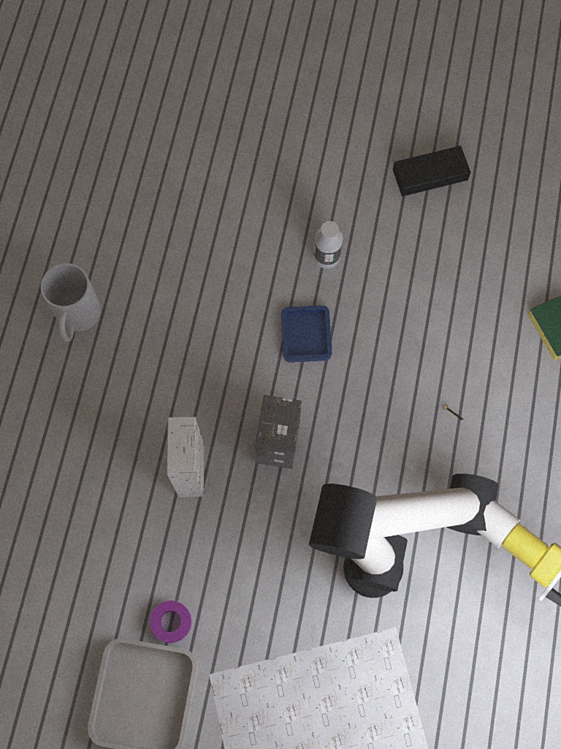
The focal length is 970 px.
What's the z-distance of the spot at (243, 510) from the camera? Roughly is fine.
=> Around 1.6 m
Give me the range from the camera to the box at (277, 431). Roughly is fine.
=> Around 1.5 m
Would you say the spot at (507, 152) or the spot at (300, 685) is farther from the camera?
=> The spot at (507, 152)
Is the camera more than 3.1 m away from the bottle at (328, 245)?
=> No
